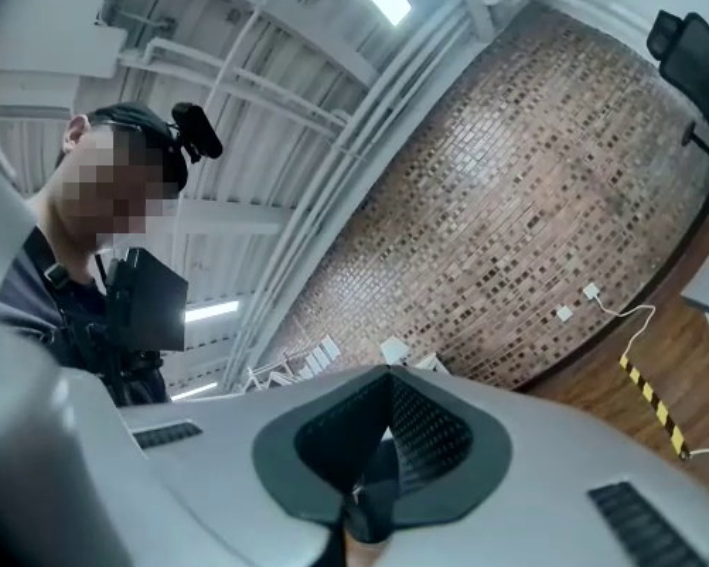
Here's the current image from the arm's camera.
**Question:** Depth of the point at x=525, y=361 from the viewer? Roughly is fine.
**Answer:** 131 cm.

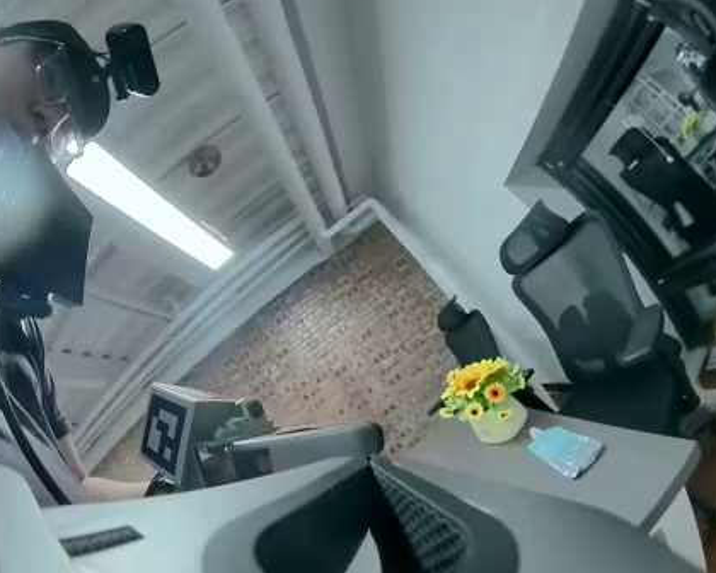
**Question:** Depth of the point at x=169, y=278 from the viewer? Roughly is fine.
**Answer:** 219 cm.

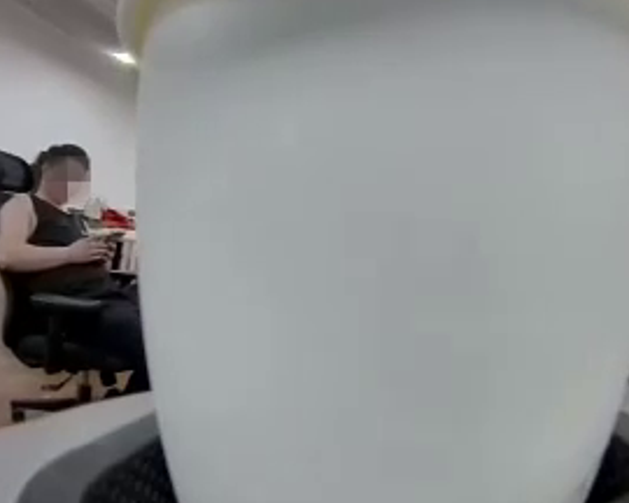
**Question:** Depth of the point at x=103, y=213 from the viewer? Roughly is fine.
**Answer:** 242 cm.

